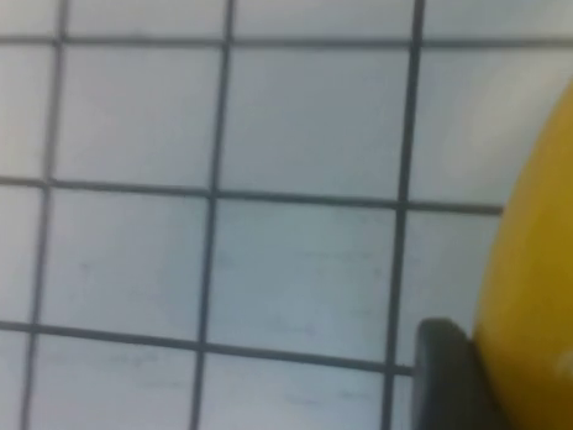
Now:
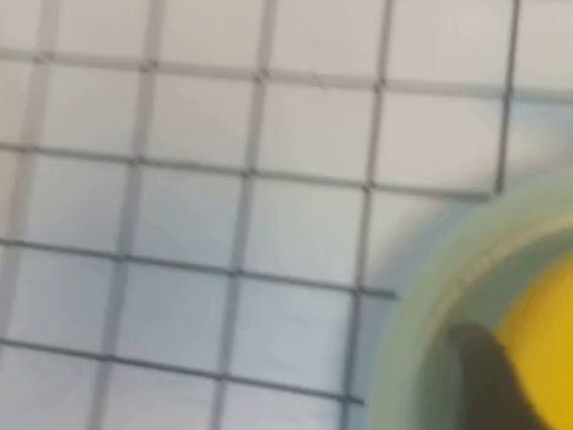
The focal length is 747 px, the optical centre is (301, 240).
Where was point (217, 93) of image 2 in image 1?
out of view
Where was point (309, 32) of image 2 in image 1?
out of view
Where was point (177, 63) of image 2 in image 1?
out of view
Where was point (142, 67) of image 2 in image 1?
out of view
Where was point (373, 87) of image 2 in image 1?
out of view
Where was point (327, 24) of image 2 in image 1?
out of view
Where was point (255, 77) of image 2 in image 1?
out of view
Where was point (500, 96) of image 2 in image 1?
out of view
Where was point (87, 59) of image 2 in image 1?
out of view
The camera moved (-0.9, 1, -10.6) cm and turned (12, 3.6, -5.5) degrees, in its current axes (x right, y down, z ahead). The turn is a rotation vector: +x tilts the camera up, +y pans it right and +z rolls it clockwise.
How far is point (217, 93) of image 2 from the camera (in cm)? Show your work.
In image 1: out of view, so can't triangulate
Depth by eye ≈ 30.8 cm
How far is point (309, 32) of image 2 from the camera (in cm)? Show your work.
In image 1: out of view, so can't triangulate
Depth by eye ≈ 30.3 cm
